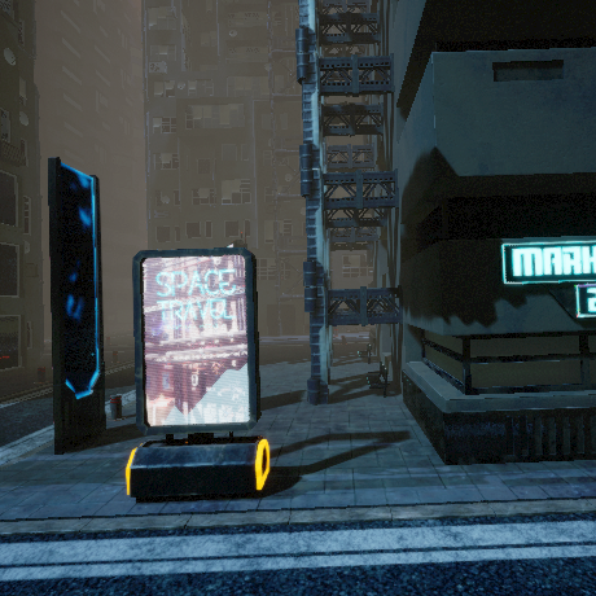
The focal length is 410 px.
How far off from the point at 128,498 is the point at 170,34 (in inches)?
1543

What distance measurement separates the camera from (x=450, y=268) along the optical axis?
248 inches

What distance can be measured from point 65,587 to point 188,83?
37.8 meters

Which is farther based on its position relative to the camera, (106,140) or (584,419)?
(106,140)

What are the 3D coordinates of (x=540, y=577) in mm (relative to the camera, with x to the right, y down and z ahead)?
(2290, 2622, 3680)

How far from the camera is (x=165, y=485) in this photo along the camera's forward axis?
18.9 ft

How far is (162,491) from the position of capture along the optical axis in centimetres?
577

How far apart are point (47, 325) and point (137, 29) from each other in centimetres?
4693

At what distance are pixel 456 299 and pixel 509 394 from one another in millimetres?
1787

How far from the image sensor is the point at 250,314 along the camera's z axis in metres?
5.89

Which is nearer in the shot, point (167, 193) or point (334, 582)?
point (334, 582)

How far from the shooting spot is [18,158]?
747 inches

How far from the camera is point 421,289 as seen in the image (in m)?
7.85

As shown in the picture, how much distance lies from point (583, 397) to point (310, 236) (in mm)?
6895

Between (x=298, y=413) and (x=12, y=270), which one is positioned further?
(x=12, y=270)

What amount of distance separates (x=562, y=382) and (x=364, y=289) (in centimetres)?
510

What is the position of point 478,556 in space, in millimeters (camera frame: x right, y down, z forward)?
(1860, 2640, 4073)

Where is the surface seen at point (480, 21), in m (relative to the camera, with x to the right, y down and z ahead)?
(3.27, -4.94, 7.03)

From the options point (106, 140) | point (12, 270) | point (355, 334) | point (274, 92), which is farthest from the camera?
point (106, 140)

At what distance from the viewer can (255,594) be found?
12.8ft

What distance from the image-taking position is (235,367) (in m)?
17.7

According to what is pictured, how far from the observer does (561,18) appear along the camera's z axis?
22.5 feet

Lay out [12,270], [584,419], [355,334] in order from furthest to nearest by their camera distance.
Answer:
1. [355,334]
2. [12,270]
3. [584,419]
